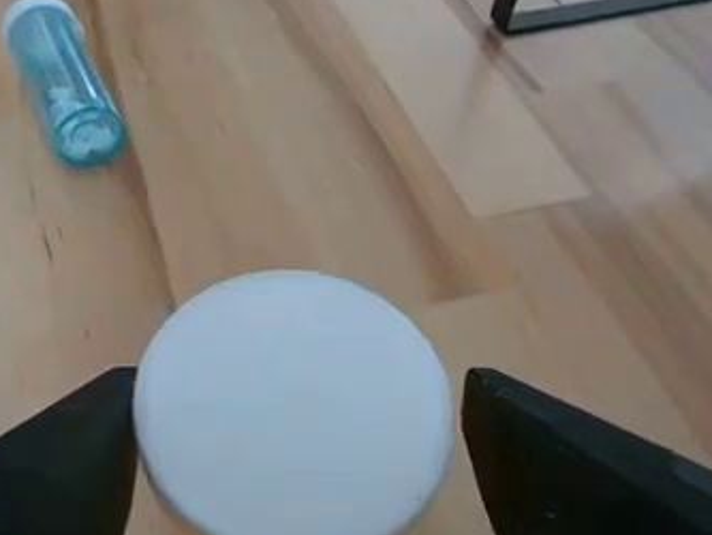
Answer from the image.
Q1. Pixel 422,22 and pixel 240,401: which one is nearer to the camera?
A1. Pixel 240,401

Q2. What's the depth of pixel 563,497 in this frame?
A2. 8.4 cm

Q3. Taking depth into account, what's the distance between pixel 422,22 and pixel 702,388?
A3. 16.9 cm

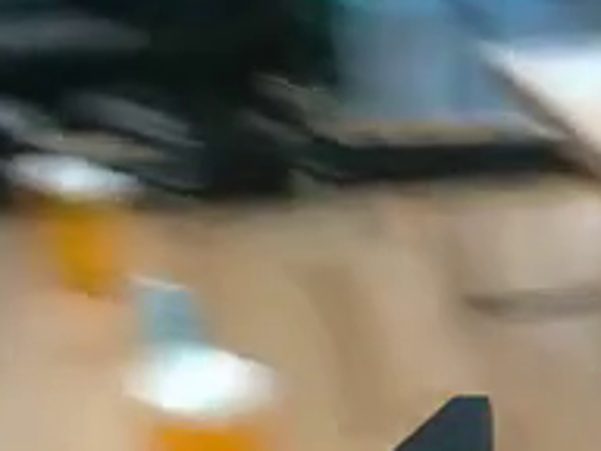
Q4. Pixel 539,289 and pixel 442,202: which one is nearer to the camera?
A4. Pixel 539,289

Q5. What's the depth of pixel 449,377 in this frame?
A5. 48.6 cm

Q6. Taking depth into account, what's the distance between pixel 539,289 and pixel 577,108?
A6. 21.1 cm

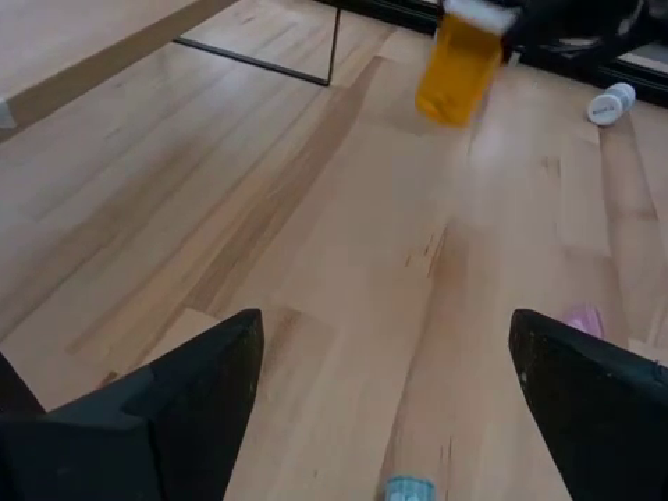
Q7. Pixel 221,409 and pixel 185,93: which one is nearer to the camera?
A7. Pixel 221,409

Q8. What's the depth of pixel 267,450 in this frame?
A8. 22.2 cm

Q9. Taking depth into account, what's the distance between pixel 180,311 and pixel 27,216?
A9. 12.8 cm

